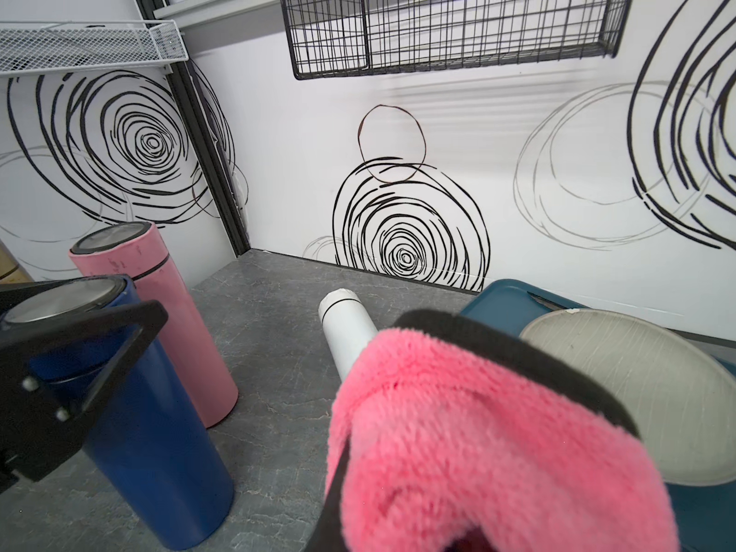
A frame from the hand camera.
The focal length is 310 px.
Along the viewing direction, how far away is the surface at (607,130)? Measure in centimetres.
35.1 centimetres
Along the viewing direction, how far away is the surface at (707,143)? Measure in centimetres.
31.3 centimetres
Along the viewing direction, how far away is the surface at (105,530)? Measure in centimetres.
29.8 centimetres
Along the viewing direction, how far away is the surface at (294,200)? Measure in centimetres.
66.2 centimetres
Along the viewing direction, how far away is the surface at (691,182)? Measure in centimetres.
33.2 centimetres
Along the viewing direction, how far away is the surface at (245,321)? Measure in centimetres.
52.3 centimetres
